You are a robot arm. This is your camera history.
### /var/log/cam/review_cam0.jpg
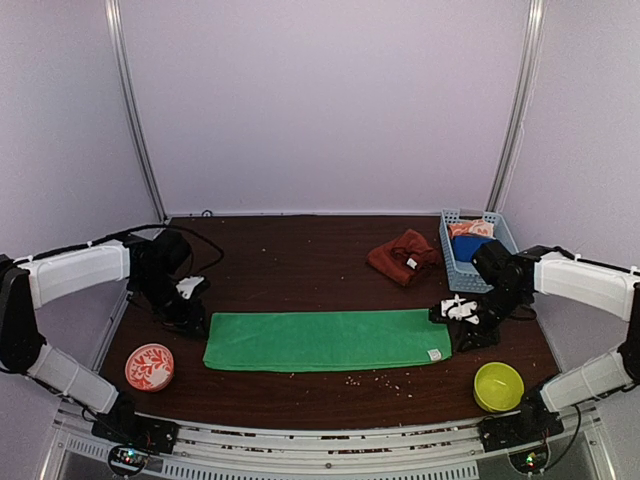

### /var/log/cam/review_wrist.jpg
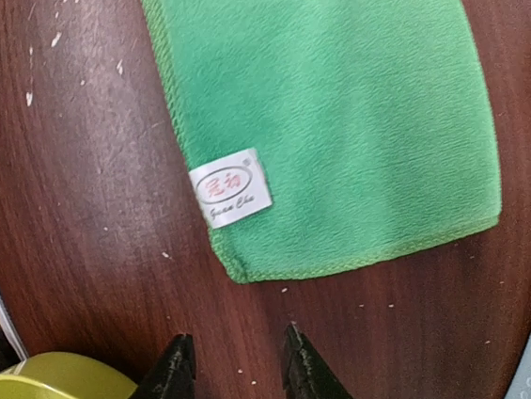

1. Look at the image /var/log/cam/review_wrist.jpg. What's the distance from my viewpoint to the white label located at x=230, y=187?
~13 centimetres
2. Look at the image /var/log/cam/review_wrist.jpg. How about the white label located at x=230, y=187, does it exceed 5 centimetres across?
No
